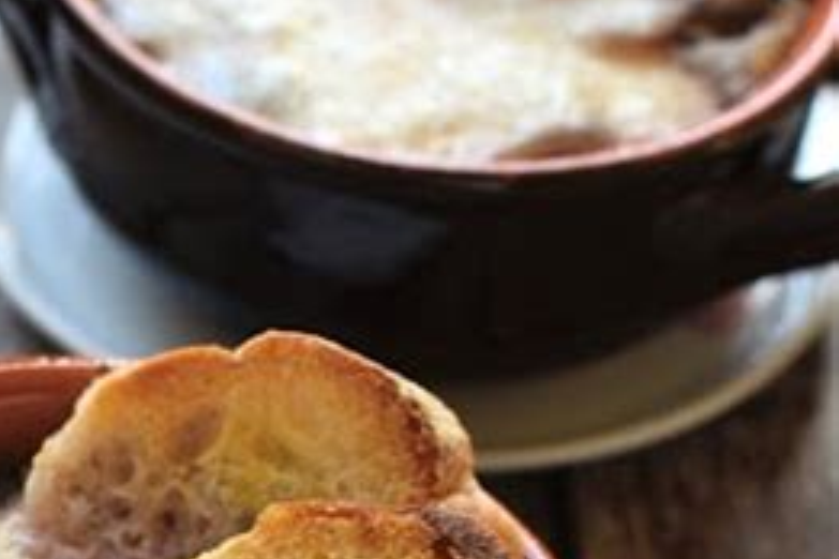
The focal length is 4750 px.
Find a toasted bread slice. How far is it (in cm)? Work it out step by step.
Position in the image: (233, 451)
Opposite edges: (27, 493), (448, 409)
Span in the image = sqrt((448 - 27)**2 + (493 - 409)**2) = 429 px
True span ~ 6.0 cm
Depth = focal length * true span / span in the image = 4750 * 6.0 / 429 = 66.4 cm
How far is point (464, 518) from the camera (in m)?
0.65
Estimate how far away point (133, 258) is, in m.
0.83
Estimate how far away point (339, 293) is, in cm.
78.2
